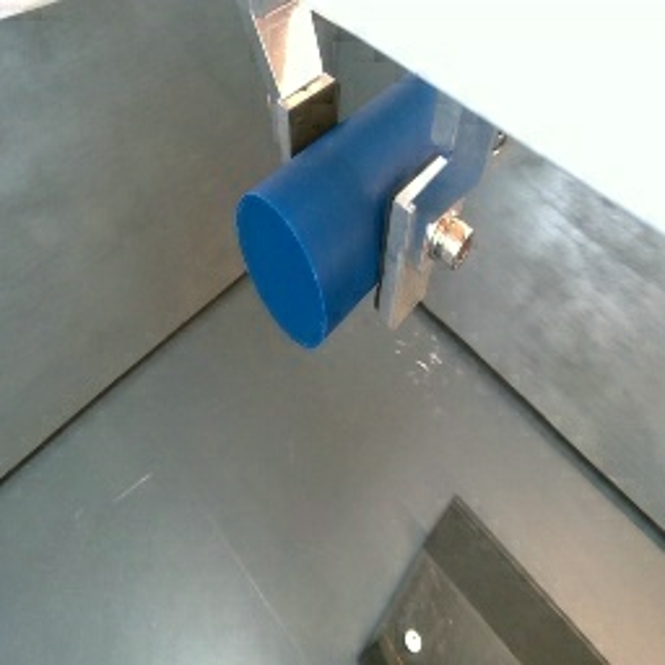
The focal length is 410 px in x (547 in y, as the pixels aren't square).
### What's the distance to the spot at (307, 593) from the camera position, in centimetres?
That's 29.0 centimetres.

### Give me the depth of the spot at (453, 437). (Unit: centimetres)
35.7 centimetres.

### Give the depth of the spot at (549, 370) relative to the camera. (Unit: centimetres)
It's about 36.2 centimetres away.

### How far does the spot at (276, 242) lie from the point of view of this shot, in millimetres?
I'd estimate 118 millimetres.

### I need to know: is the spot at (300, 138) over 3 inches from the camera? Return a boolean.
True

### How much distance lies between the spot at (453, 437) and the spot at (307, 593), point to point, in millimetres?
I'd say 159 millimetres.

